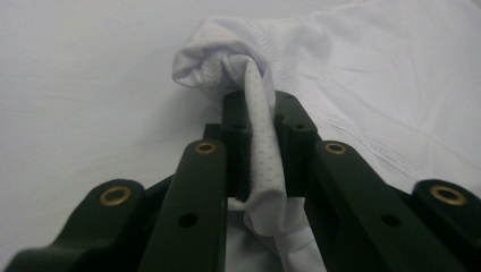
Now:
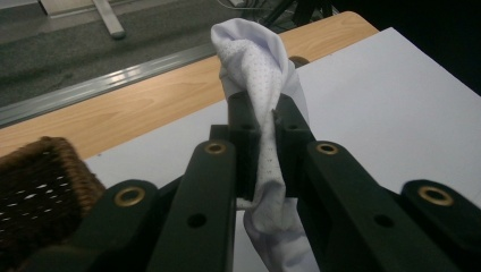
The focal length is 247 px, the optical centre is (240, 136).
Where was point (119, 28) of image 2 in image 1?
out of view
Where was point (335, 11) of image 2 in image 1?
out of view
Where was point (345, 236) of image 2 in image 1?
on the gripper
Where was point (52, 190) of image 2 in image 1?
out of view
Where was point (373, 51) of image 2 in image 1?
out of view
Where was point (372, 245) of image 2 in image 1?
on the gripper
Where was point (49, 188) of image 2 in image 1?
out of view
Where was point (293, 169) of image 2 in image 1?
on the gripper
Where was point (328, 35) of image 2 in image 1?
out of view
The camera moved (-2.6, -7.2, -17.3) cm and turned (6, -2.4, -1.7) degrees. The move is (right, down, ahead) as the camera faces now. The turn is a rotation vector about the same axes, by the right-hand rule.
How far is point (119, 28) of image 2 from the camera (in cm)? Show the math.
Same point in image 1: out of view, so can't triangulate
Depth by eye ≈ 126.2 cm
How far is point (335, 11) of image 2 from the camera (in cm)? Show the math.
Same point in image 1: out of view, so can't triangulate
Depth by eye ≈ 138.9 cm
